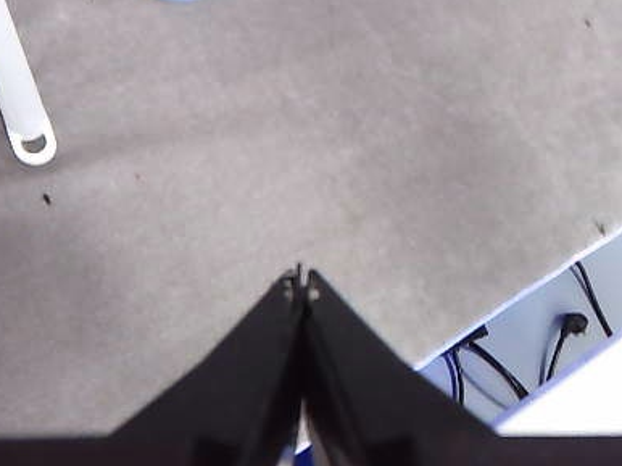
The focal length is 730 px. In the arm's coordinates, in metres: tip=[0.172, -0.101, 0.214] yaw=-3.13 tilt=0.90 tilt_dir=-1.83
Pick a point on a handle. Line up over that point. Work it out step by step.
Handle: at (18, 97)
Where the gripper would land: (143, 443)
Error right in the image ≈ -0.073 m
Error up in the image ≈ 0.146 m
Image right, in the arm's axes = (cos(yaw), sin(yaw)) = (cos(-3.13), sin(-3.13)) = (-1.000, -0.012)
Image up, in the arm's axes = (-sin(yaw), cos(yaw)) = (0.012, -1.000)
Move = error right · image right + error up · image up = -0.073 · (-1.000, -0.012) + 0.146 · (0.012, -1.000) = (0.075, -0.145) m
Goal = tip + move = (0.172, -0.101) + (0.075, -0.145) = (0.247, -0.246) m
Distance to move = √(0.075² + (-0.145)²) = 0.163 m
Lined up to begin with (within 0.02 m)? 0.163 ≥ 0.02, so no
